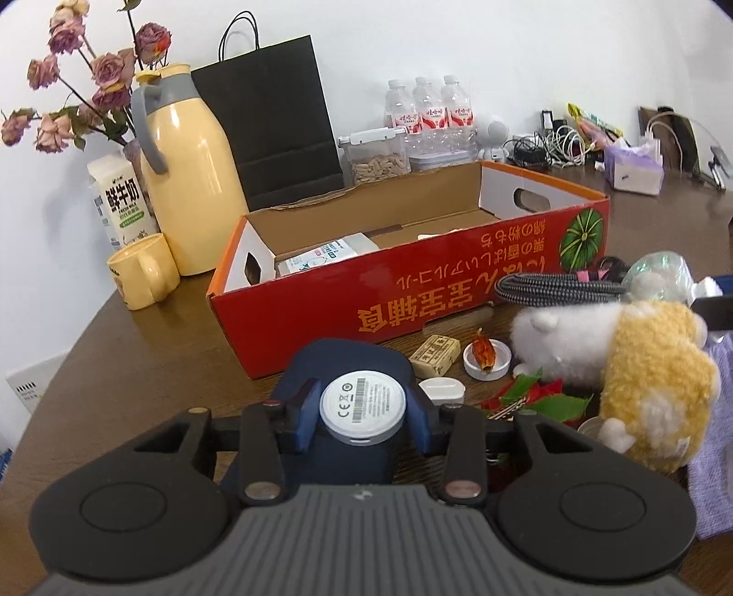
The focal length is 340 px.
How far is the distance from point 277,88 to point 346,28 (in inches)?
9.24

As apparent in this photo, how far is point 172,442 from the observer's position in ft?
0.261

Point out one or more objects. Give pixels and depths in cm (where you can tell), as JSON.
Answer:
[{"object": "yellow thermos", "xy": [193, 183], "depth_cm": 39.6}, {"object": "yellow mug", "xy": [141, 270], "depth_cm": 37.2}, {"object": "white pack", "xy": [330, 257]}]

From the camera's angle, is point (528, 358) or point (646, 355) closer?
point (646, 355)

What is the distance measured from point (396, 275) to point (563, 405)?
0.131 m

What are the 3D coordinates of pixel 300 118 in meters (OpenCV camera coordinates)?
(-0.108, -0.318, 0.513)

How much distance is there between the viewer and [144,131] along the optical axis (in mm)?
316

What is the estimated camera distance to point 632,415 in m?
0.091

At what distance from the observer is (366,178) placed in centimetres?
57.4

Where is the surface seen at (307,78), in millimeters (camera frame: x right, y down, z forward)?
(-96, -382, 476)

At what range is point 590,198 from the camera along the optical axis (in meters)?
0.254

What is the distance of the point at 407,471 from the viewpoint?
0.151 metres

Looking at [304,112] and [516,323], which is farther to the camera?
[304,112]

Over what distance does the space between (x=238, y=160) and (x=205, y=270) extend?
0.713 feet

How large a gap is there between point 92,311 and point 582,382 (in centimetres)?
95.2

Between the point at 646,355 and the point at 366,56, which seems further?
the point at 366,56

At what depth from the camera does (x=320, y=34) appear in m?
0.527

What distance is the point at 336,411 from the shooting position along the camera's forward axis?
0.479ft
